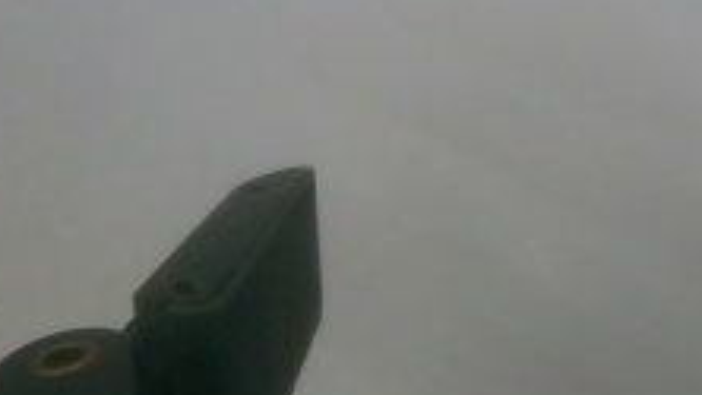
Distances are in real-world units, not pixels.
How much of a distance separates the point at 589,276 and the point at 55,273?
0.135m

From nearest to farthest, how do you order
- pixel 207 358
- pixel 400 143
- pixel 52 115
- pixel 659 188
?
pixel 207 358
pixel 659 188
pixel 400 143
pixel 52 115

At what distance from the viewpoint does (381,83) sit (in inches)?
7.95

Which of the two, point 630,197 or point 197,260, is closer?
point 197,260

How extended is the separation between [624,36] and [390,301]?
106mm

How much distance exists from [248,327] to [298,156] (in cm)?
12.4

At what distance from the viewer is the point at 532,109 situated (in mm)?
187

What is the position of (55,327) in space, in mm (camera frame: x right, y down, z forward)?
(-70, 31, 183)

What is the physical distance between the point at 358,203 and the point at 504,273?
1.68 inches

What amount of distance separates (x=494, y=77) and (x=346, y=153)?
0.048 metres

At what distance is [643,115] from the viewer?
0.179 meters

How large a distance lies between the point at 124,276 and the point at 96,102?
0.200 feet

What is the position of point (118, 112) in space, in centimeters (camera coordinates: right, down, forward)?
(-6.7, -2.5, 21.5)

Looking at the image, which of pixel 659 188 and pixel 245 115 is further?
pixel 245 115

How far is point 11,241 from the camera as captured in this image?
19.9 cm

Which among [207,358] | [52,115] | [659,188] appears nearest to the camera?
[207,358]

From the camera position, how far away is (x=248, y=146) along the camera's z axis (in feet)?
0.655

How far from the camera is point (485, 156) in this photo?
183 mm

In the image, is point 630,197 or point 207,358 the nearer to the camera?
point 207,358

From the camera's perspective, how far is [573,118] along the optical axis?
183mm

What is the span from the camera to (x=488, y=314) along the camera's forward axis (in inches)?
6.34

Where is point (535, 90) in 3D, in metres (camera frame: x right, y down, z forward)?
(0.053, -0.031, 0.190)

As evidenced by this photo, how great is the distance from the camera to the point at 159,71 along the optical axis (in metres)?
0.221
